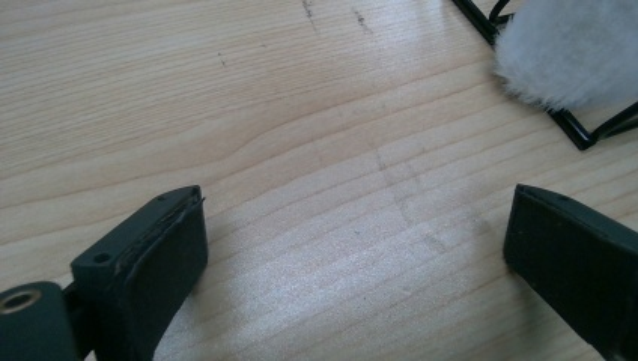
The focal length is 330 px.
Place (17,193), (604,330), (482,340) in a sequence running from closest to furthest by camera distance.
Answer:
(604,330) → (482,340) → (17,193)

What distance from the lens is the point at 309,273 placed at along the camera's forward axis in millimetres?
98

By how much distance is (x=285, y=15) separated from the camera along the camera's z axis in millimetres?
147

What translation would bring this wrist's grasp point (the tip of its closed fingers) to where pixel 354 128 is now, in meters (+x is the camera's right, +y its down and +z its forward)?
(0.003, -0.027, 0.006)

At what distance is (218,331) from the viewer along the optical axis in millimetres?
91

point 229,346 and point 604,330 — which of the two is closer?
point 604,330

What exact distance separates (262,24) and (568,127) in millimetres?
128

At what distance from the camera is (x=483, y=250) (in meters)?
0.099

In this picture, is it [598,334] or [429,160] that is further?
[429,160]

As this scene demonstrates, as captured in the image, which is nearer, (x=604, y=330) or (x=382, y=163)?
(x=604, y=330)

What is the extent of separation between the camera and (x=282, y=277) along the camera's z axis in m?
0.097

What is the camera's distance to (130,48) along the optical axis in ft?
0.461

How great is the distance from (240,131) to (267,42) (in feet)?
0.151

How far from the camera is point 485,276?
0.096 metres

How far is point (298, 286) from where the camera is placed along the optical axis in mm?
96

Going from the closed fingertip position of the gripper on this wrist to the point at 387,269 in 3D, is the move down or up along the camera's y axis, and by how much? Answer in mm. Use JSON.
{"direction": "down", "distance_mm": 19}

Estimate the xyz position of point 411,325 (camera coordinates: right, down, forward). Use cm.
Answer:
(2.6, 4.0, 9.1)

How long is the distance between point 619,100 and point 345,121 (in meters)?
0.092

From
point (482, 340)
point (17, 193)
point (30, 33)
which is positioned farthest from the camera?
point (30, 33)

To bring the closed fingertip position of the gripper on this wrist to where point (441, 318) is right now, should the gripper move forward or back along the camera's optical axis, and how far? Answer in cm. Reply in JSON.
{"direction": "back", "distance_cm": 2.2}

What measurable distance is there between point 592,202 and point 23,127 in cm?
20.4

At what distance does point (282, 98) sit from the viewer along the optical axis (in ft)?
0.415

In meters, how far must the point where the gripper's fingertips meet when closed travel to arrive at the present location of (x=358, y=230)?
0.014

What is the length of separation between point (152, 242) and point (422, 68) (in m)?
0.116

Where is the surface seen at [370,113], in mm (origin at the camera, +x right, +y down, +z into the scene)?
(19, -25, 122)

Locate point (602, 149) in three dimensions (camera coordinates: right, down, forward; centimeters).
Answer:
(9.9, -1.1, 11.4)
